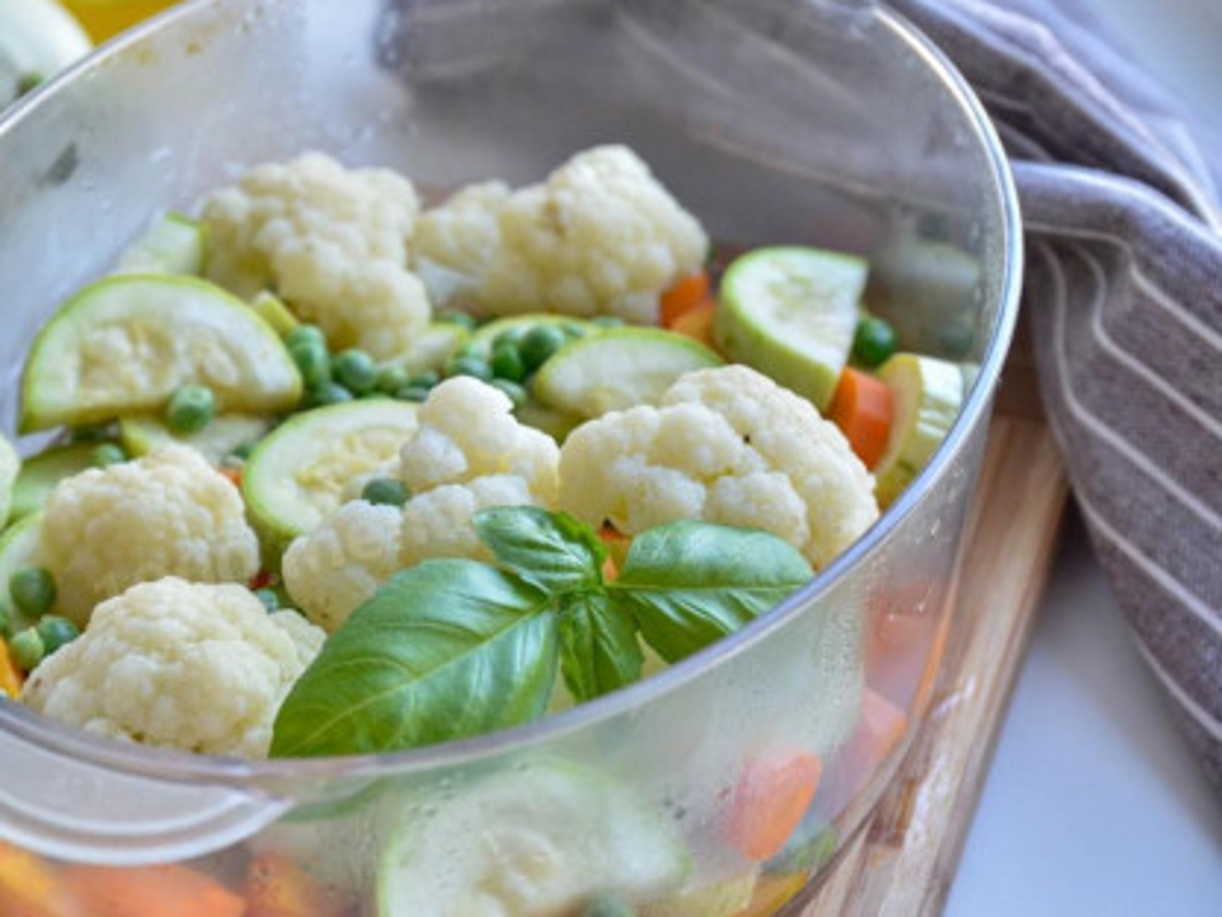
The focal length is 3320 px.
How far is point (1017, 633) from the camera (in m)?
0.715
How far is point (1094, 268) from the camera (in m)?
0.748
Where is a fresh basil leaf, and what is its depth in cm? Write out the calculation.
Location: (424, 665)
Edge pixels: (277, 727), (550, 612)
Size in pixels = √((550 − 277)² + (727 − 612)²) = 296 px
True size ≈ 5.2 cm
Distance from the camera = focal length × true size / size in pixels = 3320 × 5.2 / 296 = 58.3 cm
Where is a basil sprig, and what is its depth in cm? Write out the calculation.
Location: (524, 630)
Edge pixels: (277, 712), (788, 548)
Size in pixels = √((788 − 277)² + (712 − 548)²) = 537 px
True size ≈ 9.7 cm
Distance from the camera = focal length × true size / size in pixels = 3320 × 9.7 / 537 = 60.0 cm
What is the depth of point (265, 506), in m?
0.693
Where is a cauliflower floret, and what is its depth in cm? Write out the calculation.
Location: (721, 465)
Edge pixels: (565, 448), (873, 480)
Size in pixels = √((873 − 565)² + (480 − 448)²) = 310 px
True size ≈ 6.1 cm
Distance from the camera = focal length × true size / size in pixels = 3320 × 6.1 / 310 = 65.3 cm
